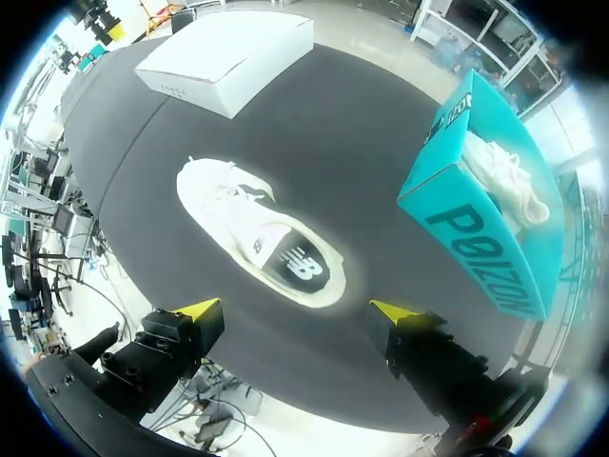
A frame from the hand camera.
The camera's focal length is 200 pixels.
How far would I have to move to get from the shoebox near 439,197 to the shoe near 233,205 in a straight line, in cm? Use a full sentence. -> Between the shoebox near 439,197 and the shoe near 233,205, the distance is 24.7 centimeters.
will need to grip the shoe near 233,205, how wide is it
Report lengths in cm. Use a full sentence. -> The span of the shoe near 233,205 from edge to edge is 7.2 centimeters.
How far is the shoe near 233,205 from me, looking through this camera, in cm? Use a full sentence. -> From the lens, the shoe near 233,205 is about 21.9 centimeters away.
